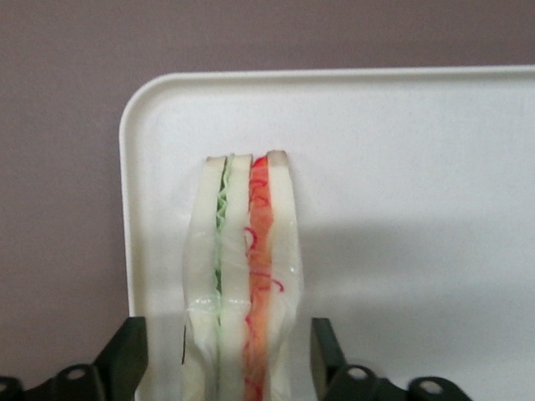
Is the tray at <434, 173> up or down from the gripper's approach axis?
The gripper should go up.
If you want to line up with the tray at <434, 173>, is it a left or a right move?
right
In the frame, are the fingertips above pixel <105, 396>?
Yes.
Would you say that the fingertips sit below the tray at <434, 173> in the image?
Yes.
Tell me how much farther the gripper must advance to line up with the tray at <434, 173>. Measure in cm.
Around 7 cm to go.
